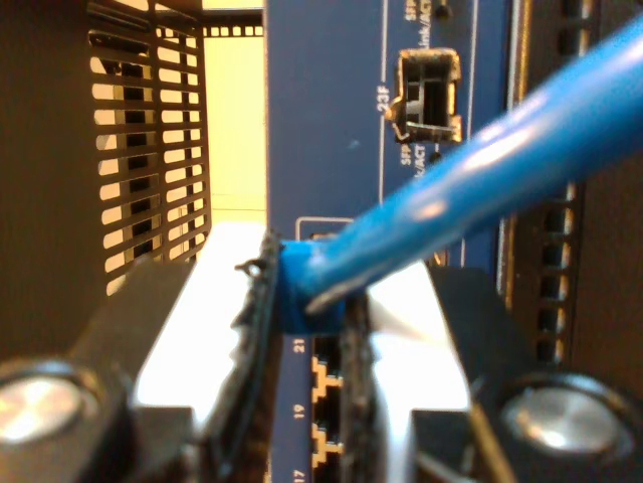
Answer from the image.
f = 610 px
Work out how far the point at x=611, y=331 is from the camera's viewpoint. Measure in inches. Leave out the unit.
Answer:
4.1
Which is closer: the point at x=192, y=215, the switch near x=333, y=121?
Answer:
switch near x=333, y=121
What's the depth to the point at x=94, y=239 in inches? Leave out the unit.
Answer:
13.4
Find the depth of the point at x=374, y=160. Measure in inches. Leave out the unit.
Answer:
4.4
